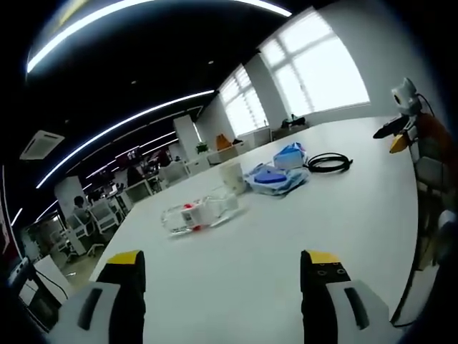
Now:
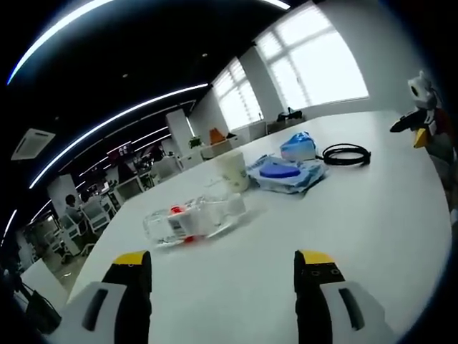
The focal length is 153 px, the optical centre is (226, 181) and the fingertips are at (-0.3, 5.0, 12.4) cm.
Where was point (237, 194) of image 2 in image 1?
[232, 194]
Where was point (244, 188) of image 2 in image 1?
[241, 191]
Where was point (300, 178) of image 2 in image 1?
[283, 183]
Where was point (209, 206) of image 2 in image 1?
[212, 203]
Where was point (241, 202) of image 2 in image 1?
[236, 201]
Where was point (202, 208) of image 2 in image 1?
[207, 205]
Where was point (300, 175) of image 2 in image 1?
[285, 181]
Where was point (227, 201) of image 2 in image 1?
[226, 199]
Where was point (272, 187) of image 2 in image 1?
[262, 190]
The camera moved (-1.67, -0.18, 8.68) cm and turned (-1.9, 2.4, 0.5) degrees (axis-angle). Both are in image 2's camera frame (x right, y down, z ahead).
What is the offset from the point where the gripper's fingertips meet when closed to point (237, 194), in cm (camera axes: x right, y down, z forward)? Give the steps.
Same point in image 1: (232, 194)
Lens distortion: small
Without the rotation = (232, 194) rotated by (1.9, -2.4, -0.5) degrees = (226, 189)
Parallax in x = 226 - 237 = -11 px
Pixels from centre = 226 - 226 = 0 px
Depth = (focal length × move right - pixels from centre × move ahead) / parallax = (153 × (-1.67) - 0 × 8.68) / (-11) = (-255.51 - 0) / (-11) = -255.51 / (-11) = 23.2 cm
Right of the camera = (x - centre x) × depth / focal length = (237 - 226) × 23.2 / 153 = 1.7 cm
Down from the camera = (y - centre y) × depth / focal length = (194 - 181) × 23.2 / 153 = 2.0 cm
Offset = (right, down, depth) - fingertips = (1.7, 2.0, 23.2) - (-0.3, 5.0, 12.4) = (2.0, -3.0, 10.8) cm
Between the fingers? no
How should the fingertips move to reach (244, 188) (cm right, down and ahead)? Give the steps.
Same point in image 1: (241, 191)
Lens distortion: small
Without the rotation = (241, 191) rotated by (1.9, -2.4, -0.5) degrees = (235, 186)
Parallax in x = 235 - 244 = -9 px, too small to triangulate
Estimated depth ≈ 33.8 cm
Right of the camera ≈ 3.9 cm
Down from the camera ≈ 1.4 cm
Offset = (right, down, depth) - fingertips = (3.9, 1.4, 33.8) - (-0.3, 5.0, 12.4) = (4.2, -3.6, 21.4) cm
Between the fingers? no
